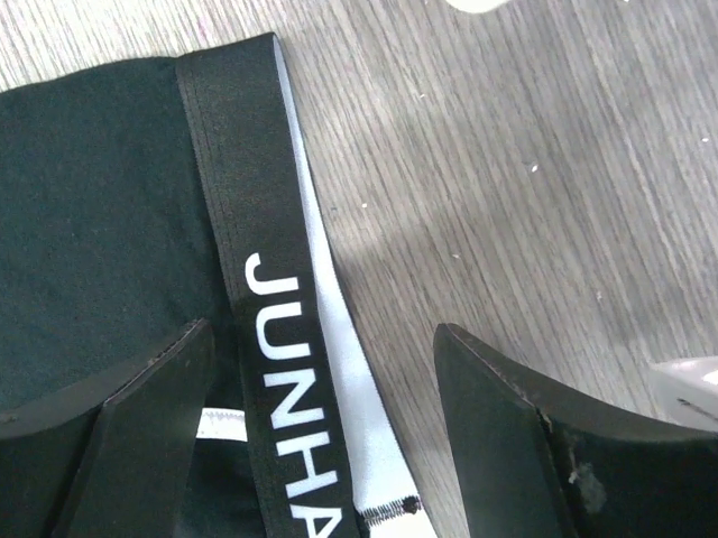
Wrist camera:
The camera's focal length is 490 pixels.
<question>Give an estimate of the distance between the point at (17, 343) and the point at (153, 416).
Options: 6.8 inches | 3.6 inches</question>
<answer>3.6 inches</answer>
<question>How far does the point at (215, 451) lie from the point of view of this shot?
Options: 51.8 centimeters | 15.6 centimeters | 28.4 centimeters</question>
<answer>15.6 centimeters</answer>
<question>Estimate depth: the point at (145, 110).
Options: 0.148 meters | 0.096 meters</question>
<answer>0.148 meters</answer>
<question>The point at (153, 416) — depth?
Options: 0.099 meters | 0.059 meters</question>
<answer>0.099 meters</answer>
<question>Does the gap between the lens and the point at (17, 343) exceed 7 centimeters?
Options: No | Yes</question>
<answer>Yes</answer>
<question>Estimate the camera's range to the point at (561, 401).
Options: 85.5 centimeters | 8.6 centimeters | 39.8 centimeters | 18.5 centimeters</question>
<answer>8.6 centimeters</answer>
